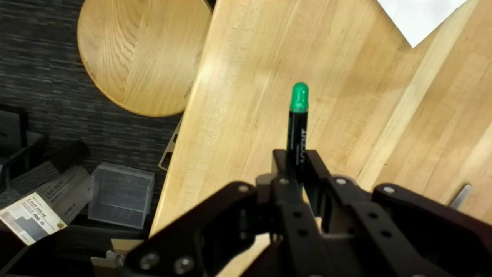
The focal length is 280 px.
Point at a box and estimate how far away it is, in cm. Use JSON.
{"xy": [41, 212], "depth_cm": 121.7}
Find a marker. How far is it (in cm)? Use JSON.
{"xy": [300, 106], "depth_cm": 14.8}
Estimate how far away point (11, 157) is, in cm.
122.9
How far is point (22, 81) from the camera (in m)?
1.345
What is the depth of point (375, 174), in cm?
40.6
